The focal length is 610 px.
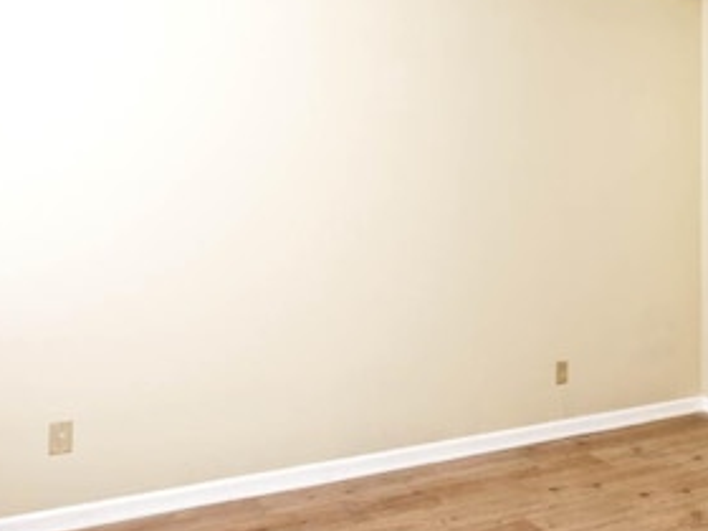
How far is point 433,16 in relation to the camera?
2.94 m

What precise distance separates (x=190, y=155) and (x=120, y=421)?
1112mm

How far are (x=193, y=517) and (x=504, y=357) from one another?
1676 millimetres

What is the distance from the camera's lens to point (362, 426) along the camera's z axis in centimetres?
303

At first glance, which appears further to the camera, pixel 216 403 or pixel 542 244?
pixel 542 244

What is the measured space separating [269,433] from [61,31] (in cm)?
188

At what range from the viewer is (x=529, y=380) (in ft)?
11.1

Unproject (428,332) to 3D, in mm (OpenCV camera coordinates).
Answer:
(389, 315, 3122)

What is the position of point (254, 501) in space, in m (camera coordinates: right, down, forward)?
(-0.42, 0.99, 2.80)

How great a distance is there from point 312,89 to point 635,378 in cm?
256

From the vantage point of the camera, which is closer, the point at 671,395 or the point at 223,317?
the point at 223,317

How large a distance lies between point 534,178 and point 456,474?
1571mm

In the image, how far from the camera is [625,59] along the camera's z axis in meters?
3.42

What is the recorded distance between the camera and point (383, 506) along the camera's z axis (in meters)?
2.75

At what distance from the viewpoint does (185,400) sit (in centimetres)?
270

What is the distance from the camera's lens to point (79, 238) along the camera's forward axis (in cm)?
246

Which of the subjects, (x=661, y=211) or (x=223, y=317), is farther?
(x=661, y=211)

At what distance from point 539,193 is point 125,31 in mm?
2210

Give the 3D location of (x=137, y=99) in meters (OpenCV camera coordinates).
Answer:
(-0.87, -0.69, 2.47)

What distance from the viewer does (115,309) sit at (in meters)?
2.54

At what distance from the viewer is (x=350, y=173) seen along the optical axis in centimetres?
287
